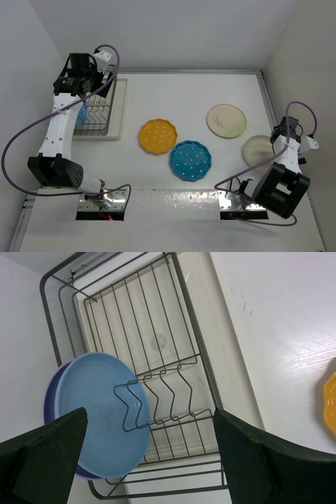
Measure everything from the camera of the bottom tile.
My fingers vs the lavender plate at (51, 403): how far apart, left to right in inches? Digits only. Positive means left. 5.2
My fingers vs the light blue plate at (98, 420): how far apart, left to right in inches? Digits only. Use signs: + is left. 3.5
how much further does the gripper need to advance to be level with the light blue plate at (98, 420)
Report lengths in inches. Digits only. 4.0
Measured only along the gripper's pointing direction, how far away from the fingertips is the lavender plate at (51, 403) in inches? Digits only. 3.4
